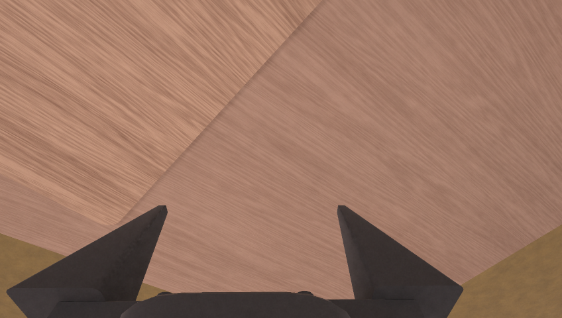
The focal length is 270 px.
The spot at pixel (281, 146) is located 8.2 cm from the end effector's fingertips.
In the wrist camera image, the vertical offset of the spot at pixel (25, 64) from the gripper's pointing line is 4.6 cm up.
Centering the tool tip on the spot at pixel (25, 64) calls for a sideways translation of 13.4 cm to the left.
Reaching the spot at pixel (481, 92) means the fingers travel 14.7 cm to the right, 2.5 cm up and 8.4 cm forward.
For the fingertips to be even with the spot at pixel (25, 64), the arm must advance 7.4 cm.
